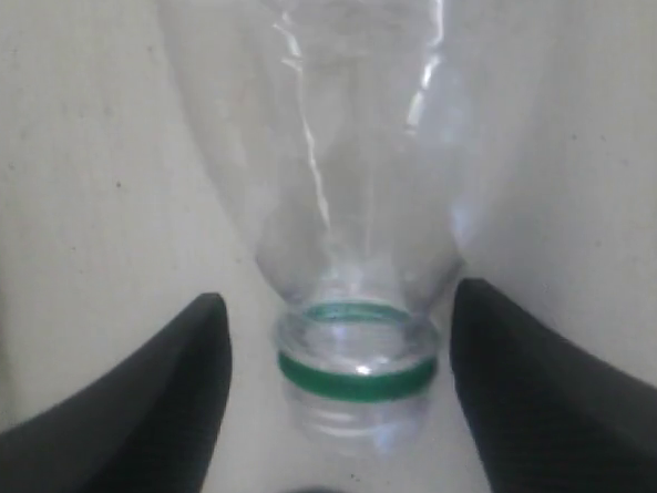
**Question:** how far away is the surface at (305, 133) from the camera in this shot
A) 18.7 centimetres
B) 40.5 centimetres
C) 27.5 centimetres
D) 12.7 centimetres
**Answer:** D)

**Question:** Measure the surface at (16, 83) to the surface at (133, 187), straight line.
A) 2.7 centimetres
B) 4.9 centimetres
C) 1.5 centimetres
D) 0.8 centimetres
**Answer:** B)

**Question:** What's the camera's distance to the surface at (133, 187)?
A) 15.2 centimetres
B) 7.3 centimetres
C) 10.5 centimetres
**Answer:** A)

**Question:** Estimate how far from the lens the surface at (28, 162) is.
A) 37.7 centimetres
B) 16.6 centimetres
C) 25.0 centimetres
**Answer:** B)

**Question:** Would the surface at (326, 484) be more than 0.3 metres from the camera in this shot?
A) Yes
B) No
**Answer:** B)

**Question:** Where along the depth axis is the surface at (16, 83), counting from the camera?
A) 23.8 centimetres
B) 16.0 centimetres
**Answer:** B)

